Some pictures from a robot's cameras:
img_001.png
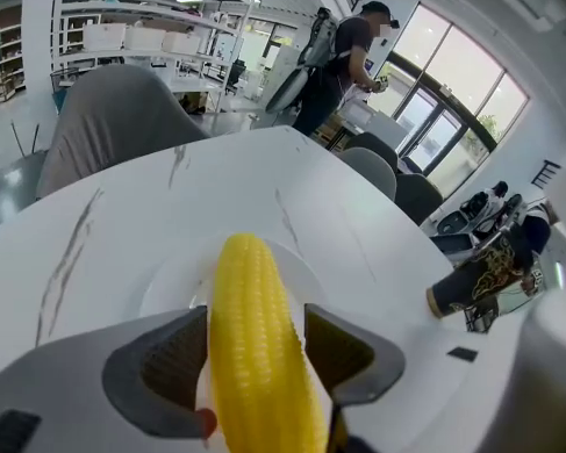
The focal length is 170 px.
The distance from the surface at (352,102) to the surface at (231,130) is 151.4cm.
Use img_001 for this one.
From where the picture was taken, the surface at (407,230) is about 41.5cm away.
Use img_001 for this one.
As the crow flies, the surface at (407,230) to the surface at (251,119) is 307.8cm.
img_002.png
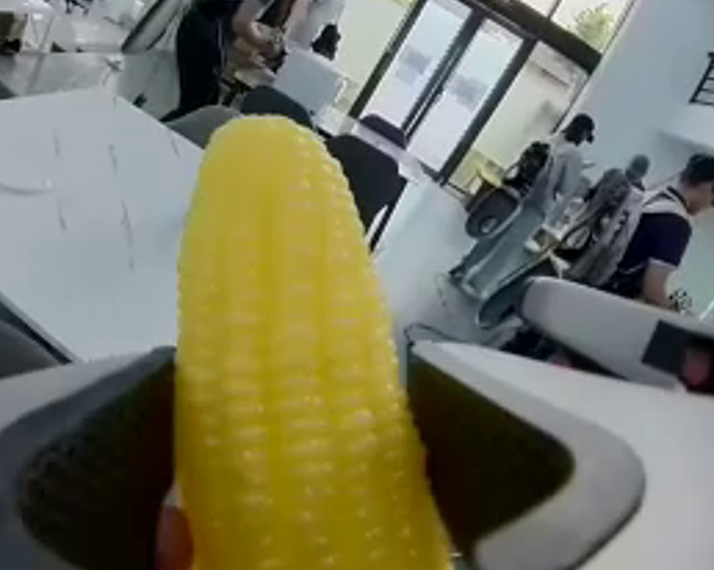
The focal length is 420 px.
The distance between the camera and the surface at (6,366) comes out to 63.3cm.
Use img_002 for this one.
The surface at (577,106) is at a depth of 502.5cm.
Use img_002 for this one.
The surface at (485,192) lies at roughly 536.1cm from the camera.
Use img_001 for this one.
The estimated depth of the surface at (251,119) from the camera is 271.0cm.
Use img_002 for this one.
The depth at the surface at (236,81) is 187.1cm.
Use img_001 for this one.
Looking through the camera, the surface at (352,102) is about 162.0cm away.
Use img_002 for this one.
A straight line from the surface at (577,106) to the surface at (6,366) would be 617.6cm long.
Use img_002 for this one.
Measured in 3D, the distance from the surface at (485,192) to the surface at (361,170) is 392.6cm.
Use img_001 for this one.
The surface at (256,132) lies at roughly 35.5cm from the camera.
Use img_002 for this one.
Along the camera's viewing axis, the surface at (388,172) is 186.1cm out.
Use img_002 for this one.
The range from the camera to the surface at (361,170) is 186.3cm.
